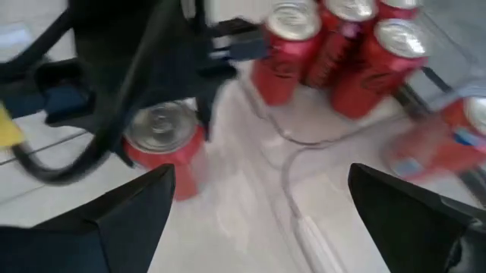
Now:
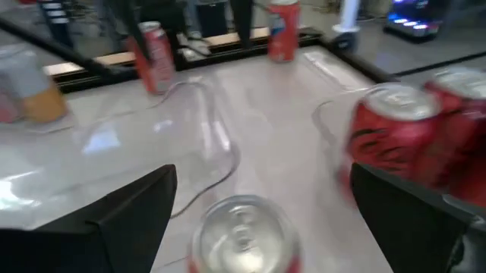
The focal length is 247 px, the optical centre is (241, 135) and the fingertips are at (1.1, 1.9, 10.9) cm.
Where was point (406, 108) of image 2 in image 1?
[295, 28]
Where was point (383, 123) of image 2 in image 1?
[277, 41]
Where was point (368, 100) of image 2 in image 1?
[269, 20]
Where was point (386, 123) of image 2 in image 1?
[279, 41]
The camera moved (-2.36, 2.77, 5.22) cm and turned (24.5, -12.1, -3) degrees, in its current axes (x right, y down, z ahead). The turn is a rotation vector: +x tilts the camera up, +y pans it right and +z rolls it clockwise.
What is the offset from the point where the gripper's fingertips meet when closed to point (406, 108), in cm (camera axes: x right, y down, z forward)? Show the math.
In image 1: (295, 28)
Lens distortion: small
With the camera's turn undone = (295, 28) rotated by (-24.5, 12.1, 3) degrees = (349, 141)
Shift in x = 349 - 406 = -57 px
Pixels from centre = 349 - 241 = 108 px
Depth = (focal length × move right - pixels from centre × move ahead) / shift = (247 × (-2.36) - 108 × 5.22) / (-57) = (-582.92 - 563.76) / (-57) = -1146.68 / (-57) = 20.1 cm
Right of the camera = (x - centre x) × depth / focal length = (406 - 241) × 20.1 / 247 = 13.4 cm
Down from the camera = (y - centre y) × depth / focal length = (108 - 135) × 20.1 / 247 = -2.2 cm
From the fingertips = (right, down, depth) - fingertips = (13.4, -2.2, 20.1) - (1.1, 1.9, 10.9) = (12.3, -4.1, 9.2) cm
Would closing now pinch that exact spot? no
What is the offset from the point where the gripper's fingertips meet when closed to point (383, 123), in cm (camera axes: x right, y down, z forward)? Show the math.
In image 1: (277, 41)
Lens distortion: small
With the camera's turn undone = (277, 41) rotated by (-24.5, 12.1, 3) degrees = (331, 153)
Shift in x = 331 - 383 = -52 px
Pixels from centre = 331 - 241 = 90 px
Depth = (focal length × move right - pixels from centre × move ahead) / shift = (247 × (-2.36) - 90 × 5.22) / (-52) = (-582.92 - 469.8) / (-52) = -1052.72 / (-52) = 20.2 cm
Right of the camera = (x - centre x) × depth / focal length = (383 - 241) × 20.2 / 247 = 11.6 cm
Down from the camera = (y - centre y) × depth / focal length = (123 - 135) × 20.2 / 247 = -1.0 cm
From the fingertips = (right, down, depth) - fingertips = (11.6, -1.0, 20.2) - (1.1, 1.9, 10.9) = (10.5, -2.9, 9.3) cm
Would closing now pinch that exact spot? no
